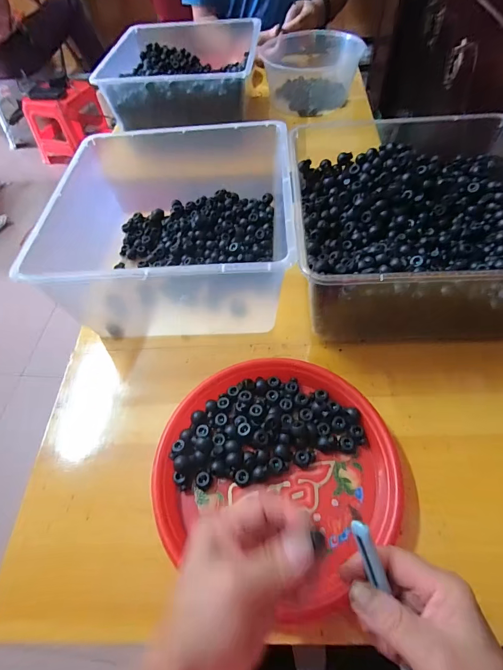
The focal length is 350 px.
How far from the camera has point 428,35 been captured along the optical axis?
1.021 meters

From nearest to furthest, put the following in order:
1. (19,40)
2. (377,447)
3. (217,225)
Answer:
(377,447) → (217,225) → (19,40)

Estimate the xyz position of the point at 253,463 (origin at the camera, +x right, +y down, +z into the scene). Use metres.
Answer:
(0.002, 0.132, 0.360)

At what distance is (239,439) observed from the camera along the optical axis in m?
0.368

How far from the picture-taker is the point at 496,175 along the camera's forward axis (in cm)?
49.7

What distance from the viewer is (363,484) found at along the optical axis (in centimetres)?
35.6

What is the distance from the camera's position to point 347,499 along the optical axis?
347 mm

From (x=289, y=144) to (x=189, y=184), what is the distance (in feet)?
0.832

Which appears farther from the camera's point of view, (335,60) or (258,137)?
(335,60)

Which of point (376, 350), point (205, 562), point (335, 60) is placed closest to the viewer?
point (205, 562)

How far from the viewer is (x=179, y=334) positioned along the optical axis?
0.479 m

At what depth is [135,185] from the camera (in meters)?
0.596

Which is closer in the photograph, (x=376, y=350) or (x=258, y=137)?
(x=376, y=350)

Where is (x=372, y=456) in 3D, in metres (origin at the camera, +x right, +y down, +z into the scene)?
(0.127, 0.127, 0.368)

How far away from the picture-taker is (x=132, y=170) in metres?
0.585

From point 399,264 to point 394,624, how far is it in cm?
32.3

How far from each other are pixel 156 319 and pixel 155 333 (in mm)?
22

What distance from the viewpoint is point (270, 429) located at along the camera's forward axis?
375mm

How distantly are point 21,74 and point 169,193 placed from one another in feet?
5.523

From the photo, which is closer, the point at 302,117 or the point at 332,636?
the point at 332,636

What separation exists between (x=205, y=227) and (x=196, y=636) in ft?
1.624

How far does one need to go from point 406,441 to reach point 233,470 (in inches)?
7.43

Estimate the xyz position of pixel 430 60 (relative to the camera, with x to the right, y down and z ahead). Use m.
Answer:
(0.517, -0.794, 1.013)
